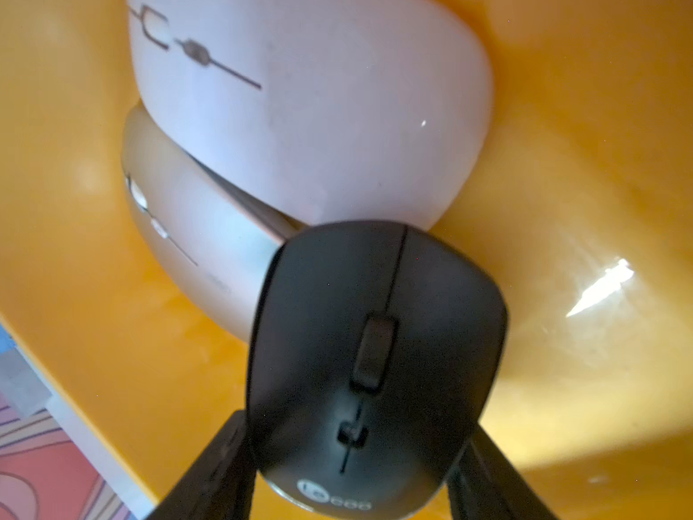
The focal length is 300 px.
Prompt: What distance separates the spot at (270, 277) from the camera in cm? Answer in JSON.
Response: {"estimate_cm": 7.5}

Prompt: What distance separates the spot at (337, 37) from the camera in cm? Answer in JSON.
Response: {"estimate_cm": 6.3}

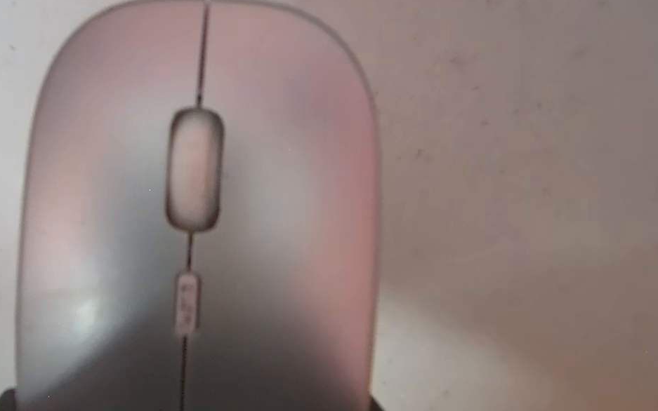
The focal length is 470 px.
Prompt: What distance separates the spot at (468, 383) from the camera in cm? Answer in JSON.
Response: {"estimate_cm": 15.5}

Prompt: What distance separates the spot at (359, 405) from the camera in cm? Answer in JSON.
Response: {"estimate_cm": 8.7}

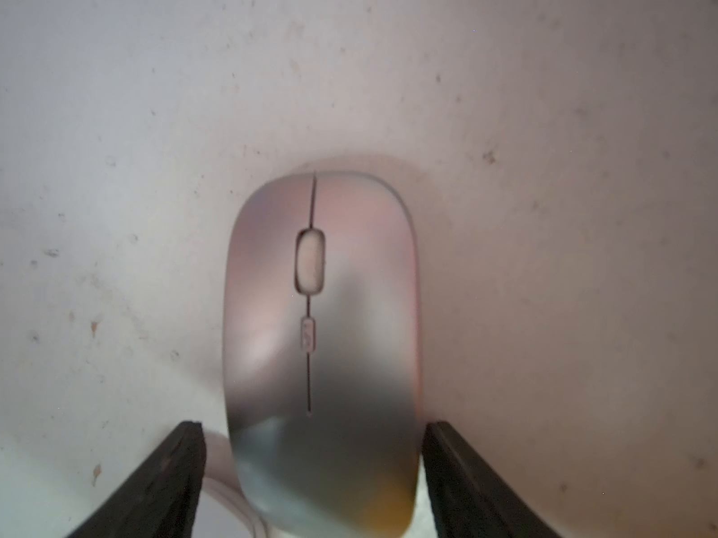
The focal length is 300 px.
Prompt: What distance separates the spot at (292, 268) from the camera in cm? Answer in JSON.
Response: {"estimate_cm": 8.3}

Prompt: What distance separates the spot at (553, 103) from the camera in cm? Answer in JSON.
Response: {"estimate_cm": 9.4}

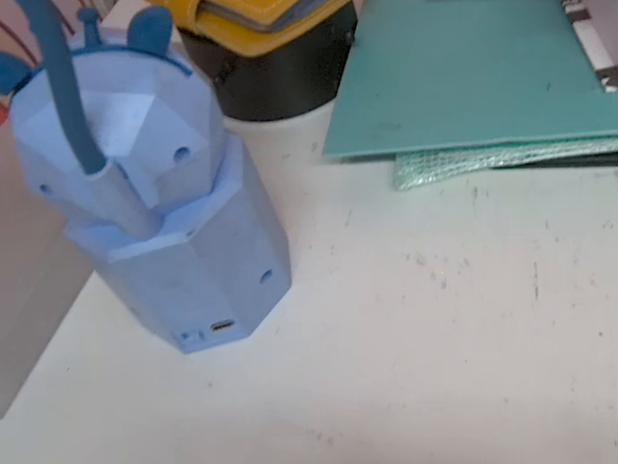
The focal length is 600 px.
Prompt: What distance separates the spot at (63, 453) from the camera in cm? Answer in JSON.
Response: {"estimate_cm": 22.0}

Prompt: What distance separates the spot at (381, 350) from the camera in cm? Answer in JSON.
Response: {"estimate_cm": 20.8}

